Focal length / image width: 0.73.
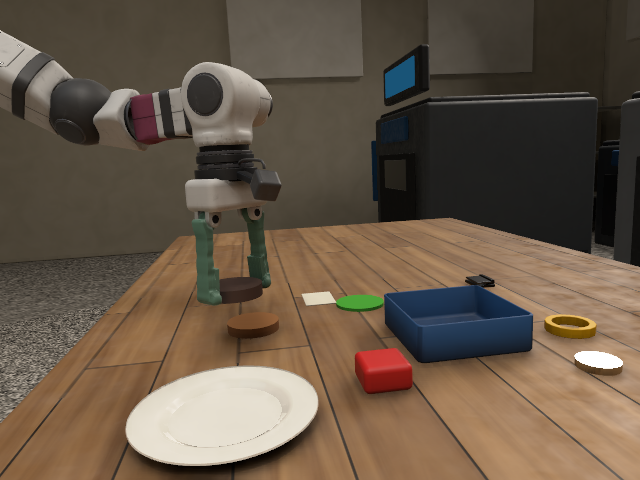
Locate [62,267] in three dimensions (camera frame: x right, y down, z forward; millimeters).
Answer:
(-3018, 322, 5551)

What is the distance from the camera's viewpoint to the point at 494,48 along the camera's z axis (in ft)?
21.04

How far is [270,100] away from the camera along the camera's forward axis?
58.8 cm

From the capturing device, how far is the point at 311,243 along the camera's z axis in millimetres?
1348

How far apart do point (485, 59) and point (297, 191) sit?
3.11 metres

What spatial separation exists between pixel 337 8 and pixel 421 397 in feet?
20.91

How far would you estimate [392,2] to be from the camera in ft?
20.26

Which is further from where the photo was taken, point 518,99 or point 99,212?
point 99,212

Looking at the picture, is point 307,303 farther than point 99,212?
No

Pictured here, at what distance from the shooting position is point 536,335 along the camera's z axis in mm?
596

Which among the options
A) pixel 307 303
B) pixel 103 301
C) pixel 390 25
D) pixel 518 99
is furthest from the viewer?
pixel 390 25

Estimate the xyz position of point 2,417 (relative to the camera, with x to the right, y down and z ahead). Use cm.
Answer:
(-144.6, 80.8, 215.7)

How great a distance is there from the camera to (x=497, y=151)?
4339 mm

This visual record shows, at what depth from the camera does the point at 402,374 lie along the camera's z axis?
1.525ft

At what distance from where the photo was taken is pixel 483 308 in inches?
25.88

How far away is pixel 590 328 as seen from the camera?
0.58 m

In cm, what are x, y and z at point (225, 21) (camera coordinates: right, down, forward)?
(-117.8, -272.5, 590.6)

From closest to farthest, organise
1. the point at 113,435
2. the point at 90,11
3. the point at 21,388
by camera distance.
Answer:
the point at 113,435 < the point at 21,388 < the point at 90,11

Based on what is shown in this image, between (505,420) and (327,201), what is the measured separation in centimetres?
608.1

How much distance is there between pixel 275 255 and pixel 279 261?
78mm

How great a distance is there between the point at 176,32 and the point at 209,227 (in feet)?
20.14
